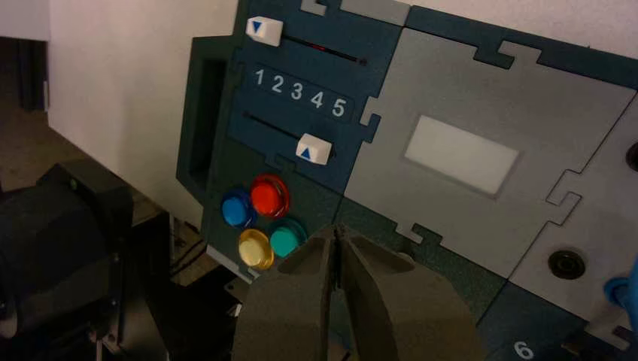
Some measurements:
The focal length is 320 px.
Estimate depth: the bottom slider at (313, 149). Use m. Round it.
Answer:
That's 0.18 m.
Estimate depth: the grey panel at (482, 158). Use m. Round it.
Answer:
That's 0.16 m.
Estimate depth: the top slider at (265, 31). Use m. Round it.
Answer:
That's 0.18 m.
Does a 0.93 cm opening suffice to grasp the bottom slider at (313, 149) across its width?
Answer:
No
